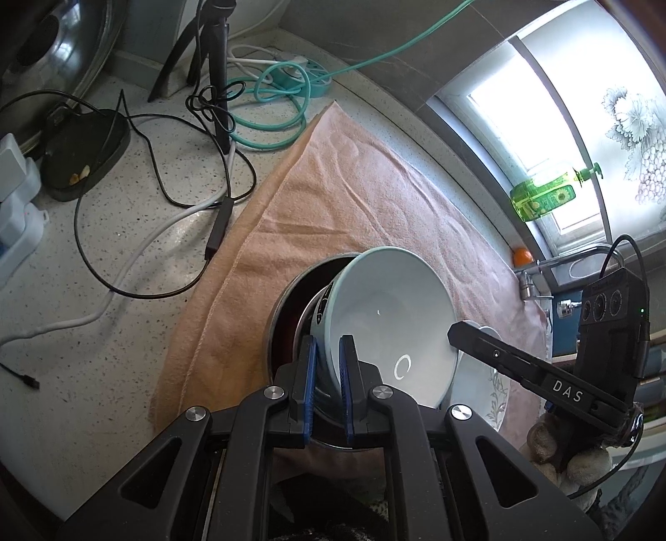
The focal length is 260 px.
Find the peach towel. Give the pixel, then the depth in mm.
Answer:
(354, 200), 295 mm

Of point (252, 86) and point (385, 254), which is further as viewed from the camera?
point (252, 86)

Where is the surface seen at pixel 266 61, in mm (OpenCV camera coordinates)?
(-81, -283, 241)

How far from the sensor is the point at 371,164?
33.3 cm

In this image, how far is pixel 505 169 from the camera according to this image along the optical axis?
54.8cm

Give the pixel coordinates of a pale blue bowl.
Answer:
[391, 325]

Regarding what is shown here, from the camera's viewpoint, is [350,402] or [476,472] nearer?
[476,472]

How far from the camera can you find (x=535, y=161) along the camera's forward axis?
1.640ft

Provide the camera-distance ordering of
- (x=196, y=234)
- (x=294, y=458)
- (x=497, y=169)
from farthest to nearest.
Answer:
(x=497, y=169)
(x=196, y=234)
(x=294, y=458)

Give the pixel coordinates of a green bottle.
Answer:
[545, 196]

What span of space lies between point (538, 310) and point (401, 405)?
0.767m

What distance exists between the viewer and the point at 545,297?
1.564 ft

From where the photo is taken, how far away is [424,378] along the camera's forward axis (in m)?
0.161

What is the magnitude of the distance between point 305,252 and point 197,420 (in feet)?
0.654

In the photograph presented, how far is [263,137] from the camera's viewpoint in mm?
299

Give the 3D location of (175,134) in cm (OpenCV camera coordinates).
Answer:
(-18.9, -17.6, 24.0)

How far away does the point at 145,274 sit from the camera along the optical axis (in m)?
0.197

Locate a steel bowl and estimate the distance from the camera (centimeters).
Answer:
[291,300], 15.4 centimeters

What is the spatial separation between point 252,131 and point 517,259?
0.731 meters

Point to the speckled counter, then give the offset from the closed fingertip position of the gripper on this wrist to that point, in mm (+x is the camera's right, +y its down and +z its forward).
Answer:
[125, 333], offset (-183, 16, 44)

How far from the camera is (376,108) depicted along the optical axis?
18.04 inches

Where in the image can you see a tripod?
(217, 63)

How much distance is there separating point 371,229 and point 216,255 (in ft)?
0.576
